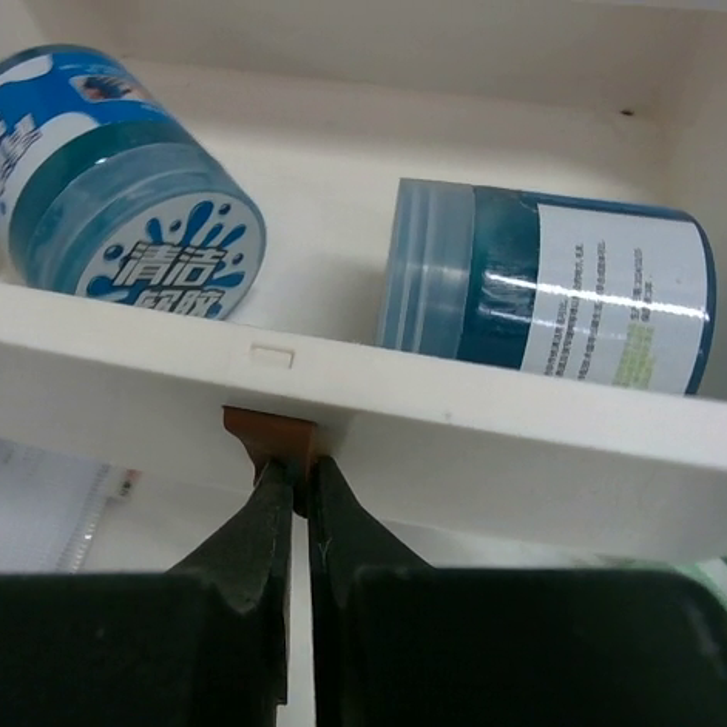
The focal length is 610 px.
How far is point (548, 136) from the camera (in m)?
0.23
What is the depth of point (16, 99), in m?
0.17
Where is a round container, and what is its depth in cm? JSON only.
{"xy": [105, 201], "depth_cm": 16.2}
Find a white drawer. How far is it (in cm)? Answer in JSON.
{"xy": [324, 99], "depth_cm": 24.7}
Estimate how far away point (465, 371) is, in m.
0.12
